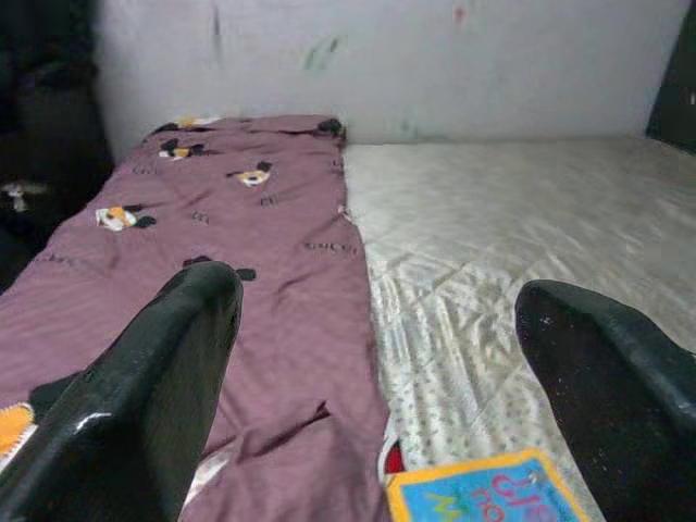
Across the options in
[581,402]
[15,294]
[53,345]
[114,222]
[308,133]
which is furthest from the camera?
[308,133]

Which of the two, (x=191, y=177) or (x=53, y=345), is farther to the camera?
(x=191, y=177)

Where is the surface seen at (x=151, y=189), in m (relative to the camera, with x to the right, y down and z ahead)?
(-0.467, -0.166, 1.033)

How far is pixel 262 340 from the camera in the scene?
0.611 meters

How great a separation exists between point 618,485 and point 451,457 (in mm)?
454

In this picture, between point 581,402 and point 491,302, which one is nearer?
point 581,402

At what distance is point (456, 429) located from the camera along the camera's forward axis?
1.681 feet

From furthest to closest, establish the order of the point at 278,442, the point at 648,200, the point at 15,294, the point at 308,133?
the point at 308,133 > the point at 648,200 > the point at 15,294 > the point at 278,442

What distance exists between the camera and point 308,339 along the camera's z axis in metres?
0.602

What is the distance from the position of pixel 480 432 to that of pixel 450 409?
43 millimetres

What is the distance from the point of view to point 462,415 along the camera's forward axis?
527 millimetres

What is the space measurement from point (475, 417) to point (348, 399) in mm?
154

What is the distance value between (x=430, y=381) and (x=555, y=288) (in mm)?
511

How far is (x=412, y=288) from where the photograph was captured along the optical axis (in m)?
0.750

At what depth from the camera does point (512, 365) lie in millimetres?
597

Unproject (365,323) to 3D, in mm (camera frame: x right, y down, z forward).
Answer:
(20, 89, 631)

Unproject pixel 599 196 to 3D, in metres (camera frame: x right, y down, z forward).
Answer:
(0.620, -0.161, 1.102)

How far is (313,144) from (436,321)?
0.769 meters

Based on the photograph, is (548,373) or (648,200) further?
(648,200)

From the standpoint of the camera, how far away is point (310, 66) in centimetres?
133.7

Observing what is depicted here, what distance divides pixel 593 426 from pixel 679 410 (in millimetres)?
20

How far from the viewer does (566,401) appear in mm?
84

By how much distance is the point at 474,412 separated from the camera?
0.532 meters
